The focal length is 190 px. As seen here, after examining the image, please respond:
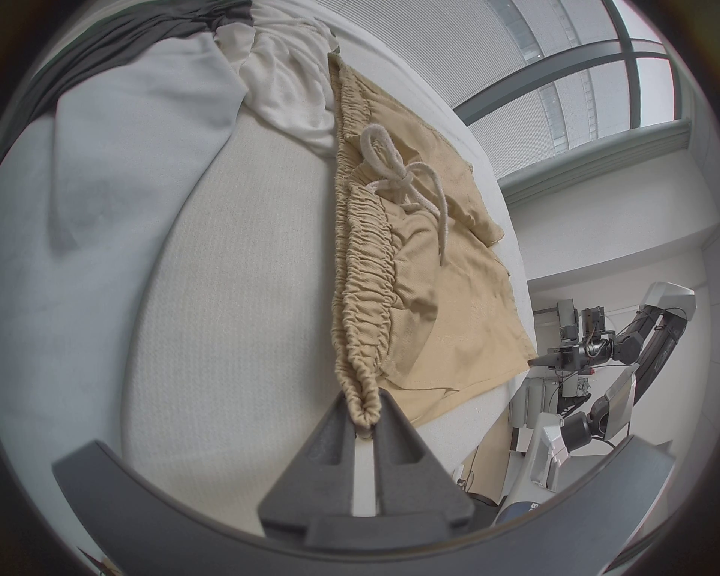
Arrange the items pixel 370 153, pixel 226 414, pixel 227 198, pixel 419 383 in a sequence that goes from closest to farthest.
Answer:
pixel 226 414, pixel 227 198, pixel 370 153, pixel 419 383

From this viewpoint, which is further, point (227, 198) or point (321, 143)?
point (321, 143)

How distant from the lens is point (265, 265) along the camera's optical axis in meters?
0.095

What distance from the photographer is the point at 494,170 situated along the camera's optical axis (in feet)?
4.144

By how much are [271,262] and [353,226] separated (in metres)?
0.048

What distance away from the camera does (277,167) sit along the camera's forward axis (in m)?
0.112

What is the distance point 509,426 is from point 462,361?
105.54 inches

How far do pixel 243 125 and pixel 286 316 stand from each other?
0.138 meters

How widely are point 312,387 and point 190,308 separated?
72 millimetres

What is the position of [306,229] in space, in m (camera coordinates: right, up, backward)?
(-0.033, 0.038, -0.118)

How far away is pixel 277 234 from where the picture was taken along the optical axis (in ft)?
0.340

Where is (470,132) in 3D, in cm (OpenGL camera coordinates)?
(69.5, 96.8, -89.4)

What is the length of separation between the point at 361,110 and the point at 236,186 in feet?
0.431

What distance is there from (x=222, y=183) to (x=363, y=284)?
0.321ft

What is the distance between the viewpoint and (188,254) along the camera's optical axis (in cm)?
7.1

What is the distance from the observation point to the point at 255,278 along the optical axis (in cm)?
9.1

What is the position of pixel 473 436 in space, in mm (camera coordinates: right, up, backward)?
(160, -206, -204)

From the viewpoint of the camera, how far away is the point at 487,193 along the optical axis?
0.540m

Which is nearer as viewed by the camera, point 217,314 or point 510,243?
point 217,314

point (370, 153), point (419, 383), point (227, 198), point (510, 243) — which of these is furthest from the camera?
point (510, 243)

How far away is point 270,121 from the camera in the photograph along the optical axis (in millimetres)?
110

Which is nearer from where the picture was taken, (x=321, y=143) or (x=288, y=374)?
(x=288, y=374)

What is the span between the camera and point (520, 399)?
5.048 feet
